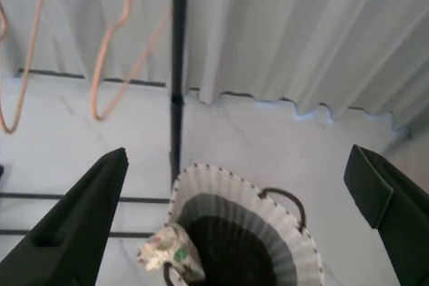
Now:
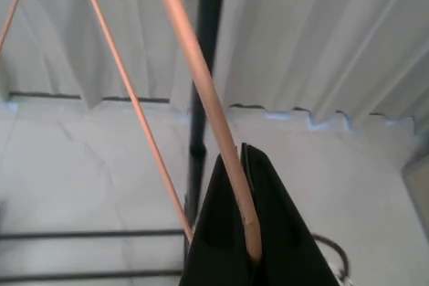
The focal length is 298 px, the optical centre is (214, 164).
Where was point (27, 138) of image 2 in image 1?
[33, 111]
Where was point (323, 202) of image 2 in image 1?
[301, 183]
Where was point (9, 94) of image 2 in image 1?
[18, 71]
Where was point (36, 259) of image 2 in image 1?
[36, 217]
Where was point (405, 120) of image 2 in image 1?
[385, 115]
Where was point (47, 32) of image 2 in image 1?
[58, 14]
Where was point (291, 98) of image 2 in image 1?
[278, 88]
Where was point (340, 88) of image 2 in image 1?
[321, 80]
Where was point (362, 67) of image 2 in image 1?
[341, 61]
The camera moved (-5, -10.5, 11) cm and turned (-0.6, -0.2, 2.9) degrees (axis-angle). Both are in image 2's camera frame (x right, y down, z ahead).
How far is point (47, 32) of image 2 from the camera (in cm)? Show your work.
Same point in image 1: (58, 14)
Lens distortion: small
Without the rotation = (58, 14) rotated by (0.6, 0.2, -2.9) degrees = (51, 18)
Disparity in y = 18 - 32 = -14 px
Pixels from centre = 18 - 164 = -146 px
Depth = (focal length · move down - pixels from centre · move ahead) / disparity = (298 · (-10.5) - (-146) · 11) / (-14) = (-3129 - (-1606)) / (-14) = -1523 / (-14) = 108.8 cm
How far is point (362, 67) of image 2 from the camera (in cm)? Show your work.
Same point in image 1: (341, 61)
Lens distortion: small
Without the rotation = (341, 61) rotated by (0.6, 0.2, -2.9) degrees = (337, 51)
Disparity in x = 337 - 362 = -25 px
Pixels from centre = 337 - 214 = 123 px
Depth = (focal length · move right - pixels from centre · move ahead) / disparity = (298 · (-5) - 123 · 11) / (-25) = (-1490 - 1353) / (-25) = -2843 / (-25) = 113.7 cm
